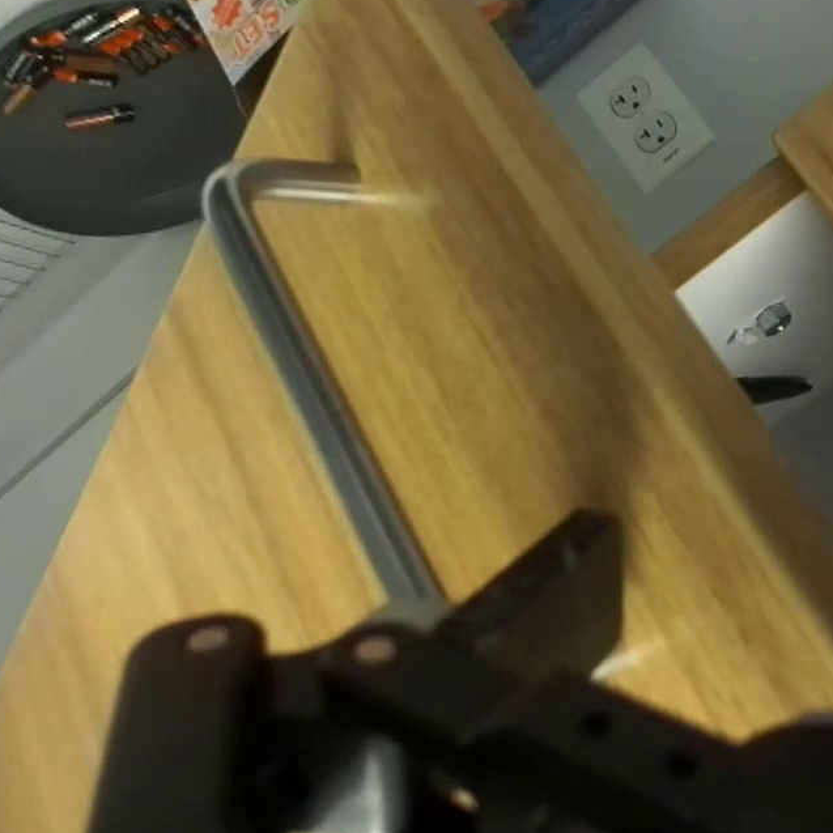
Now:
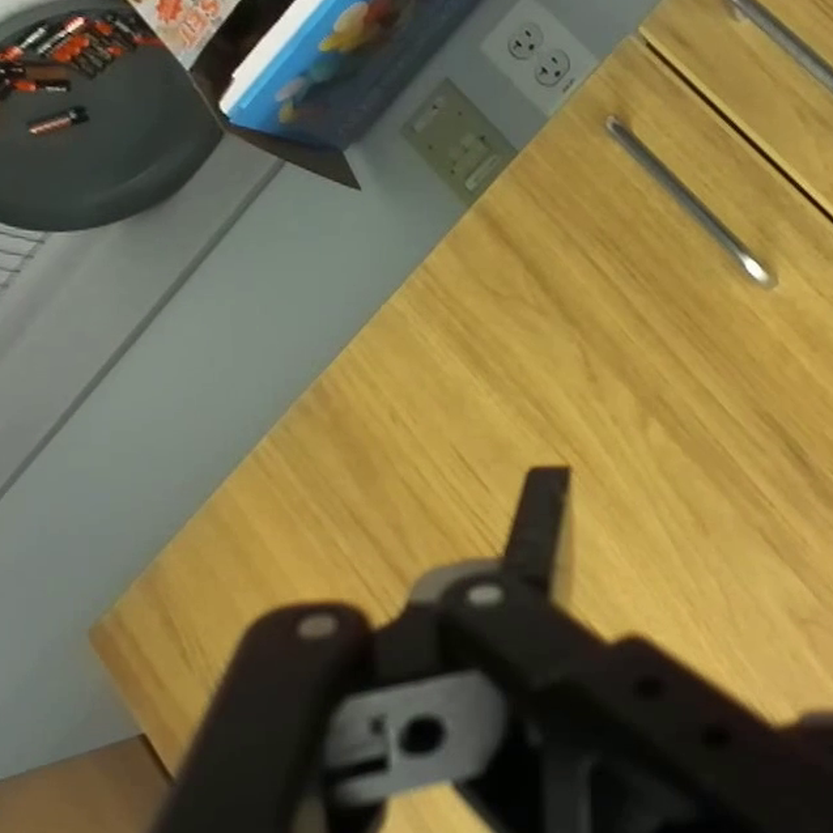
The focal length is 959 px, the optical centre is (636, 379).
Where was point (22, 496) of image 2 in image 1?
[13, 507]
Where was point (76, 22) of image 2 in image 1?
[130, 13]
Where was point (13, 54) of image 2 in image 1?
[55, 39]
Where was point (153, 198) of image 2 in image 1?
[199, 209]
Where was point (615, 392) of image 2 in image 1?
hidden
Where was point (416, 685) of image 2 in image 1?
on the gripper
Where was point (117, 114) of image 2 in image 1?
[166, 117]
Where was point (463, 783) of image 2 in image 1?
on the gripper
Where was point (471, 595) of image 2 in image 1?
on the gripper
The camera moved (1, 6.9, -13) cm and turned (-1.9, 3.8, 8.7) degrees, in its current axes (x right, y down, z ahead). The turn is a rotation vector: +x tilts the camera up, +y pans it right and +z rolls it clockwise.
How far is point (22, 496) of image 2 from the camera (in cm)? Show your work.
In image 1: (13, 507)
Lens distortion: small
With the camera's turn undone = (13, 507) rotated by (1.9, -3.8, -8.7) degrees = (-52, 581)
Disparity in y = 581 - 496 = 85 px
Pixels from centre = 581 - 379 = 202 px
Depth = (focal length * move down - pixels from centre * move ahead) / disparity = (959 * 6.9 - 202 * (-13)) / 85 = (6617.1 - (-2626)) / 85 = 9243.1 / 85 = 108.7 cm
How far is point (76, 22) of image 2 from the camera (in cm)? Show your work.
In image 1: (130, 13)
Lens distortion: small
With the camera's turn undone = (130, 13) rotated by (1.9, -3.8, -8.7) degrees = (-17, 51)
Disparity in x = -17 - 76 = -93 px
Pixels from centre = -17 - 636 = -653 px
Depth = (focal length * move right - pixels from centre * move ahead) / disparity = (959 * 1 - (-653) * (-13)) / (-93) = (959 - 8489) / (-93) = -7530 / (-93) = 81.0 cm
